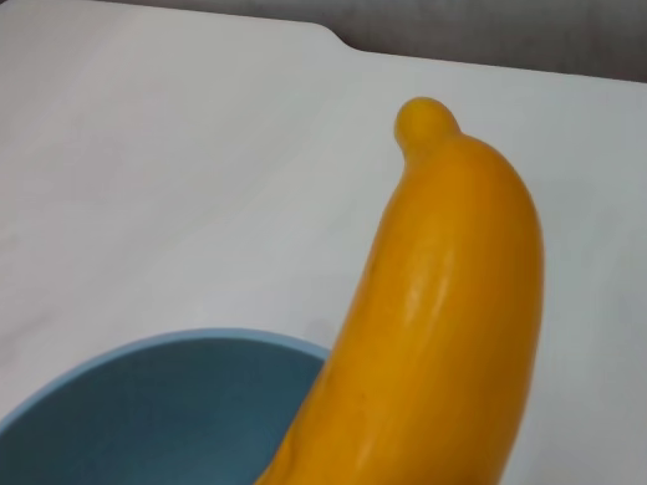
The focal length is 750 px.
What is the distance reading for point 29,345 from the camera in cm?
40.0

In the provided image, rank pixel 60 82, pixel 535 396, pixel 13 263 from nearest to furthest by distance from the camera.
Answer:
pixel 535 396 → pixel 13 263 → pixel 60 82

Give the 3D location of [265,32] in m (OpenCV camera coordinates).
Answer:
(-0.041, -0.149, 0.534)

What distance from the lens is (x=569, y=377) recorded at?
0.973 feet

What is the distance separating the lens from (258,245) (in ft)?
1.300

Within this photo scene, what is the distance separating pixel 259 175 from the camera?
0.433m

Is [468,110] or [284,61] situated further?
[284,61]

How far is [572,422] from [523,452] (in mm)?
22

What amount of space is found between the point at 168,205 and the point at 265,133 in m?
0.074

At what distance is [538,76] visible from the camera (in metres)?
0.415

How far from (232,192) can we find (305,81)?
9.8 centimetres

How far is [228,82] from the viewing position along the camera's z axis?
0.507 meters

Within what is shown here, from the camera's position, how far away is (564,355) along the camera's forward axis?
0.303 meters

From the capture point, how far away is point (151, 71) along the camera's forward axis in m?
0.548

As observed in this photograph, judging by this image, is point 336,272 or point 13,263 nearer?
point 336,272

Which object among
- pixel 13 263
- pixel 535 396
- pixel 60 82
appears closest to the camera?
pixel 535 396

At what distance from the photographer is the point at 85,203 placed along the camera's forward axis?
18.40 inches

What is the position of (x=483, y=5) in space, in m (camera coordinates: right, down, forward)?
(0.095, -0.141, 0.452)

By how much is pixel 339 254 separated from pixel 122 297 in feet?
0.395

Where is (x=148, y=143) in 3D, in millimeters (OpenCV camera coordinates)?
(-114, -65, 489)

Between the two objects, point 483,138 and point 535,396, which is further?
point 483,138

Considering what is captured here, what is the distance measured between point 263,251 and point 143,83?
0.702 feet

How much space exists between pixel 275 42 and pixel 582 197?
25.7 centimetres
